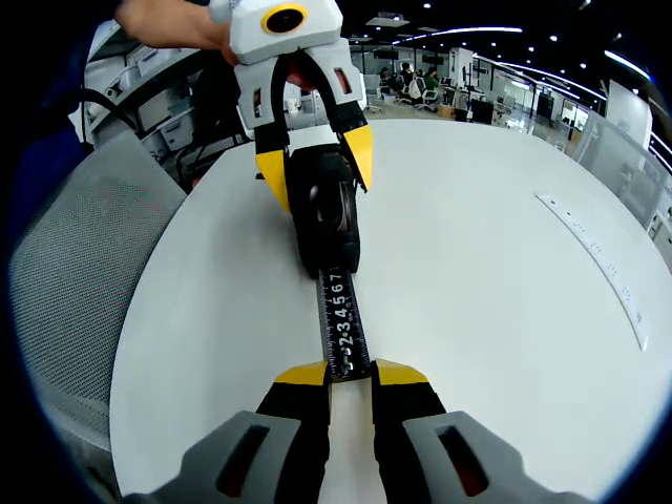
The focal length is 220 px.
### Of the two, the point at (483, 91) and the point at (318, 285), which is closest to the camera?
point at (318, 285)

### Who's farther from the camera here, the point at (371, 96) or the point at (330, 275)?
point at (371, 96)

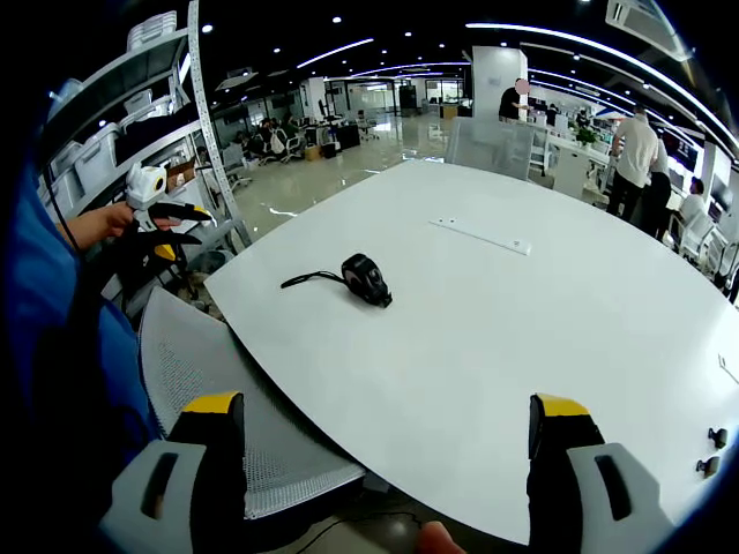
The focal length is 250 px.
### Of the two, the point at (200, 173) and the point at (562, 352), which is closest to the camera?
point at (562, 352)

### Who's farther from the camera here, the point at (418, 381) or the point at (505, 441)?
point at (418, 381)

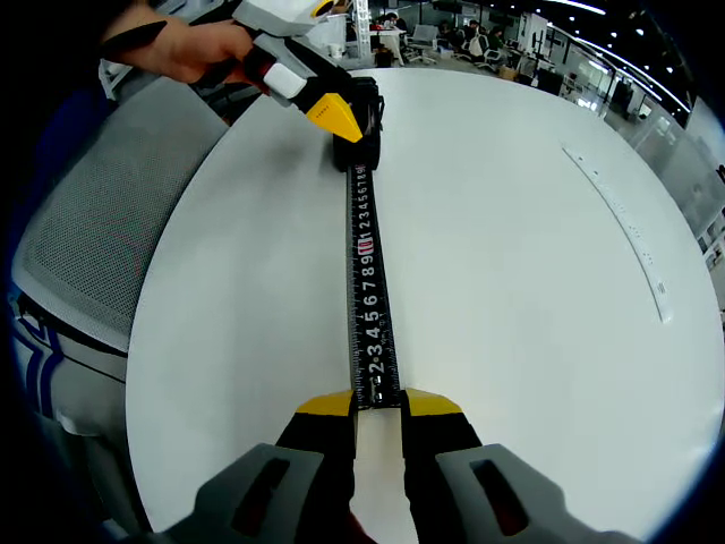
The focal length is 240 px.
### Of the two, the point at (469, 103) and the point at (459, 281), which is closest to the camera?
point at (459, 281)

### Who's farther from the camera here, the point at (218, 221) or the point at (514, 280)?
point at (218, 221)

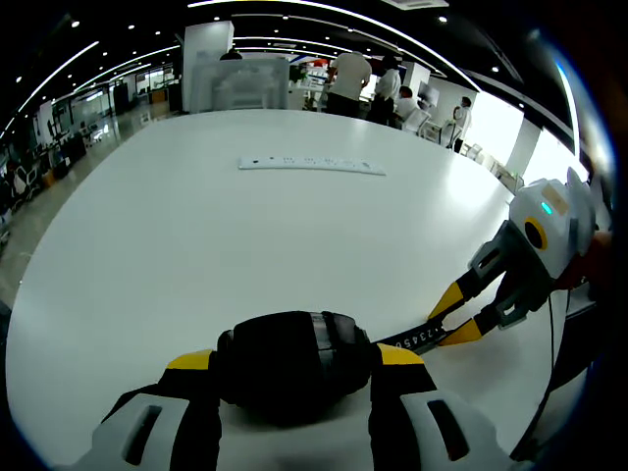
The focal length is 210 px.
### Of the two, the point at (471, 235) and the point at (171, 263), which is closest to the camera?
point at (171, 263)

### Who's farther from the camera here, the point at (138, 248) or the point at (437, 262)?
point at (437, 262)

